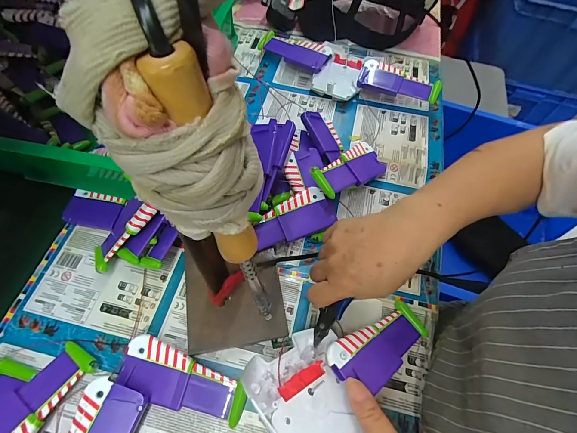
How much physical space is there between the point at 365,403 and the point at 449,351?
97mm

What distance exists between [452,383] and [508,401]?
0.064m

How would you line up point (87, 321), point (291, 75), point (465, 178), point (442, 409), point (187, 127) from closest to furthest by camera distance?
point (187, 127) → point (442, 409) → point (465, 178) → point (87, 321) → point (291, 75)

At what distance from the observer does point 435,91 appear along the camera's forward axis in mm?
455

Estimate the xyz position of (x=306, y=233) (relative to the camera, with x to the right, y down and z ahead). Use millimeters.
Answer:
(20, 19, 364)

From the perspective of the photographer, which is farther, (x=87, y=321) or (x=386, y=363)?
(x=87, y=321)

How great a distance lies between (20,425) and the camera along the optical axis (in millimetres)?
264

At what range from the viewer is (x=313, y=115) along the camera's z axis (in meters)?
0.421

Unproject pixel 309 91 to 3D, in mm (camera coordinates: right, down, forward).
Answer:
(33, -198, 495)

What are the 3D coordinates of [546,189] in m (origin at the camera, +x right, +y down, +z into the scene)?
(0.245, -0.026, 0.298)

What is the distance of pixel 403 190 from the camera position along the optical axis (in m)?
0.424

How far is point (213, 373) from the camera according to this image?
0.301 metres

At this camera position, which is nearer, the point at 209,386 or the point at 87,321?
the point at 209,386

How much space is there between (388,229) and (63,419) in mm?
341

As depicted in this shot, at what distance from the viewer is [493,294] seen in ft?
0.813

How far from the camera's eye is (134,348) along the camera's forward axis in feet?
0.990

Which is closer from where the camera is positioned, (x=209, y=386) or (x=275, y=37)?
(x=209, y=386)

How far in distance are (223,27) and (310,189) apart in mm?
374

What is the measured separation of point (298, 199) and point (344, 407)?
0.215 m

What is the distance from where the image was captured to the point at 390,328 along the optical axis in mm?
323

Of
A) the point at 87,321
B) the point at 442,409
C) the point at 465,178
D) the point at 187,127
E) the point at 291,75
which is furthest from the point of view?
the point at 291,75

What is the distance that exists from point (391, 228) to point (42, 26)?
1.891ft

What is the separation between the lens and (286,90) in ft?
1.639
